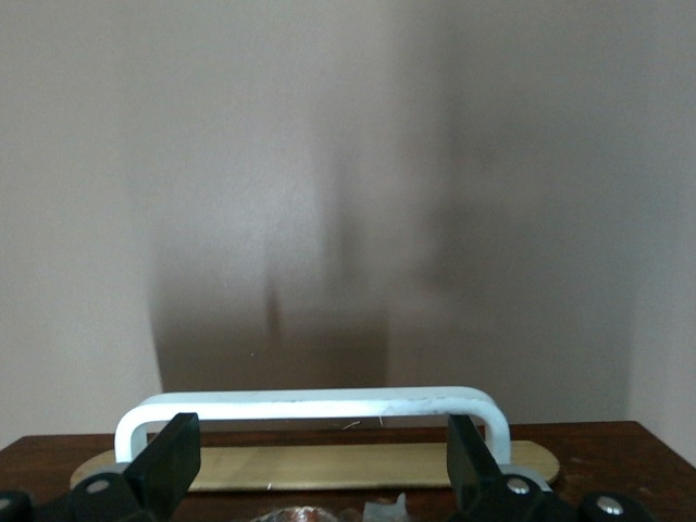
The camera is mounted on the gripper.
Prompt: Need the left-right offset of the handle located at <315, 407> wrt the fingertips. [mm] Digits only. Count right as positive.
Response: -4

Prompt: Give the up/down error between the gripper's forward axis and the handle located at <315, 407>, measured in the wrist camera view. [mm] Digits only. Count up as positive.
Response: +2

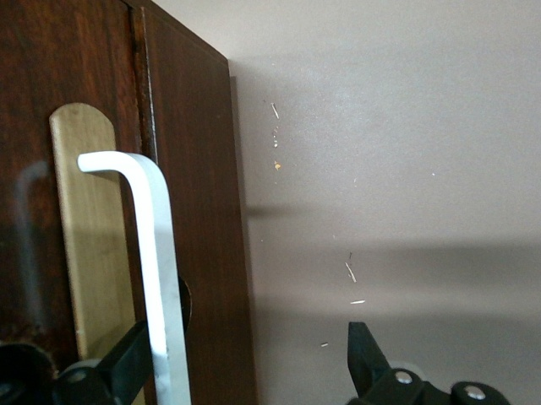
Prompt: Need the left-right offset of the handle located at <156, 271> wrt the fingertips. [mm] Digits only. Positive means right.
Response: -33

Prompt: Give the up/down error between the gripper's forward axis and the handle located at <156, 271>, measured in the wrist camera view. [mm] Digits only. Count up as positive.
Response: +42

